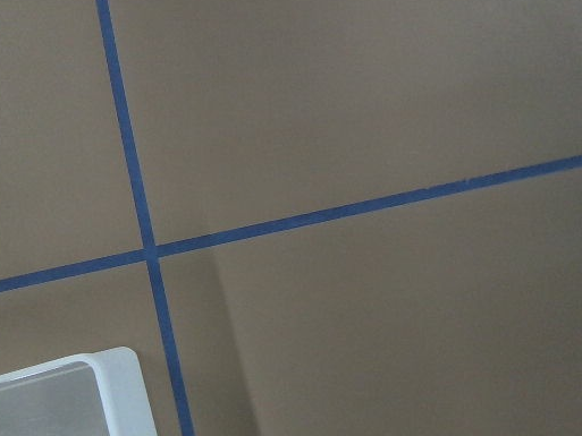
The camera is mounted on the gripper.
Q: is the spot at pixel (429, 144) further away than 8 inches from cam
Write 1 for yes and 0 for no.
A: 1
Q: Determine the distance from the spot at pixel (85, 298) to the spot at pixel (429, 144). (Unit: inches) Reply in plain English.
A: The 3D distance between the spot at pixel (85, 298) and the spot at pixel (429, 144) comes to 12.1 inches.
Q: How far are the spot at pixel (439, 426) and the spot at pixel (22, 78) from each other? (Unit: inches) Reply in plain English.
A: In the real scene, the spot at pixel (439, 426) and the spot at pixel (22, 78) are separated by 17.5 inches, point to point.
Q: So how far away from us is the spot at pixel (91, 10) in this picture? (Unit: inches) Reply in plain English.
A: The estimated depth of the spot at pixel (91, 10) from the camera is 17.7 inches.
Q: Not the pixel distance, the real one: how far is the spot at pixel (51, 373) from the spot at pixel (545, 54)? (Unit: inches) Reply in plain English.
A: The actual distance between the spot at pixel (51, 373) and the spot at pixel (545, 54) is close to 19.0 inches.
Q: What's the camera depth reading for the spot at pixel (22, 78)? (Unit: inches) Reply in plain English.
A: The spot at pixel (22, 78) appears at a camera distance of 17.5 inches.
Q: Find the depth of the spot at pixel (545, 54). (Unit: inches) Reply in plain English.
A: The depth at the spot at pixel (545, 54) is 17.5 inches.
